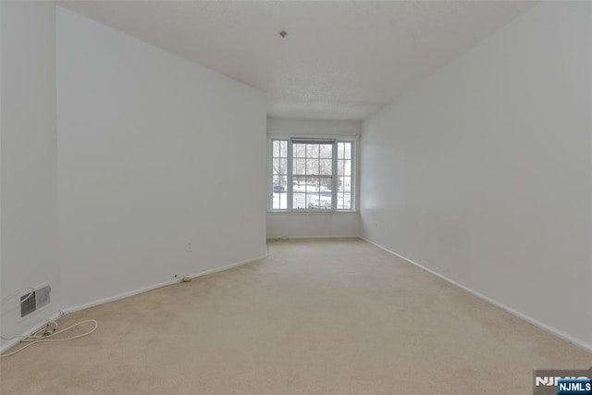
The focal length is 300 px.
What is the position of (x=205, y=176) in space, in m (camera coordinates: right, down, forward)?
(-1.13, -0.27, 3.74)

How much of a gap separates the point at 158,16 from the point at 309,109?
3.33 m

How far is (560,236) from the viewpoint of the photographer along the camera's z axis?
2.19 metres

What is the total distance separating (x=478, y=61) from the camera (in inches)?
117

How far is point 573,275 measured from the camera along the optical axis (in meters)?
2.11

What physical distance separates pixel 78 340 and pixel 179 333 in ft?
2.23

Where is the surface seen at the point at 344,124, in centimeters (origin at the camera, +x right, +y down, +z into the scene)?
(106, -160, 654)

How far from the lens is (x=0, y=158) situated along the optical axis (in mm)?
1965

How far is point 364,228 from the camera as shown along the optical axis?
6.27m

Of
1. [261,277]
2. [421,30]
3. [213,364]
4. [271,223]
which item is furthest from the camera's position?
[271,223]

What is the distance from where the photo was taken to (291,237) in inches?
253

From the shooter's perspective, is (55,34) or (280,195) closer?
(55,34)

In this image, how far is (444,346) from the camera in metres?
2.05

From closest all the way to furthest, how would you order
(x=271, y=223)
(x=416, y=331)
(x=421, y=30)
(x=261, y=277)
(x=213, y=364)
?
(x=213, y=364) < (x=416, y=331) < (x=421, y=30) < (x=261, y=277) < (x=271, y=223)

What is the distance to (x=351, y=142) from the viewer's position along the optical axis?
22.2 ft

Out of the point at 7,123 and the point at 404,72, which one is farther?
the point at 404,72

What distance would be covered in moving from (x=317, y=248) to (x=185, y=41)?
380cm

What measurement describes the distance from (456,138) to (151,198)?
3408 millimetres

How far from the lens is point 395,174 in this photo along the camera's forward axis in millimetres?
4883

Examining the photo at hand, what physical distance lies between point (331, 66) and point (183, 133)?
6.31 feet

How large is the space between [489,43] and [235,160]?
3129 mm

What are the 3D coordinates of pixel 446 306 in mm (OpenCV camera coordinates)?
(1384, 1005, 2750)
